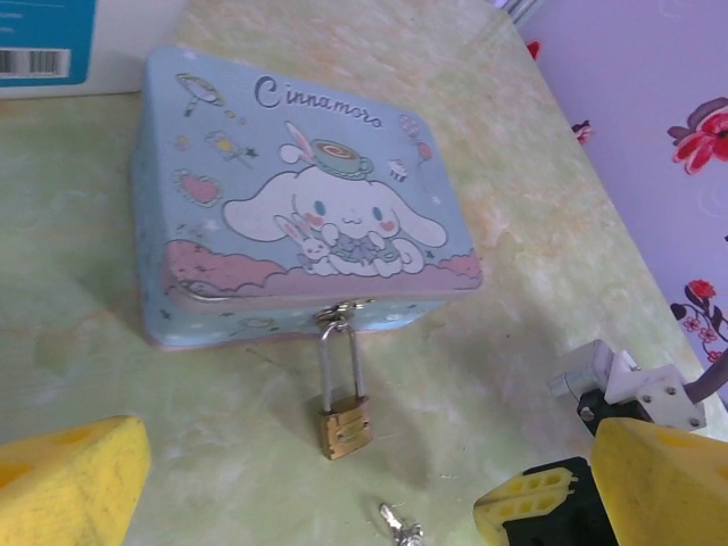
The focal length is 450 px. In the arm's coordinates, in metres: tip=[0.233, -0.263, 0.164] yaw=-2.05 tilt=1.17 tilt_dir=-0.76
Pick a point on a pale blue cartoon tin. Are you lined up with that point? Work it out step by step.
Pale blue cartoon tin: pixel (294, 198)
Where the gripper would land if lowered vertically: (188, 487)
Offset right in the picture ≈ 0.002 m
Offset up in the picture ≈ 0.116 m
Picture right, in the arm's axes = (cos(yaw), sin(yaw)) = (cos(-2.05), sin(-2.05)) = (-0.461, -0.887)
Picture up, in the arm's axes = (-sin(yaw), cos(yaw)) = (0.887, -0.461)
Move = offset right * picture right + offset up * picture up = 0.002 * (-0.461, -0.887) + 0.116 * (0.887, -0.461) = (0.102, -0.055) m
Target = tip + move = (0.233, -0.263) + (0.102, -0.055) = (0.335, -0.318) m
Length of the move = sqrt(0.102^2 + (-0.055)^2) = 0.116 m
Lined up (within 0.02 m)? 0.116 >= 0.02, so no
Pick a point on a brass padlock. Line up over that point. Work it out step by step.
Brass padlock: pixel (345, 418)
Where the gripper would land if lowered vertically: (188, 487)
Offset right in the picture ≈ 0.067 m
Offset up in the picture ≈ 0.037 m
Picture right, in the arm's axes = (cos(yaw), sin(yaw)) = (cos(-2.05), sin(-2.05)) = (-0.461, -0.887)
Picture up, in the arm's axes = (-sin(yaw), cos(yaw)) = (0.887, -0.461)
Move = offset right * picture right + offset up * picture up = 0.067 * (-0.461, -0.887) + 0.037 * (0.887, -0.461) = (0.002, -0.076) m
Target = tip + move = (0.233, -0.263) + (0.002, -0.076) = (0.235, -0.339) m
Length of the move = sqrt(0.002^2 + (-0.076)^2) = 0.076 m
Lined up to begin with (within 0.02 m)? 0.076 >= 0.02, so no
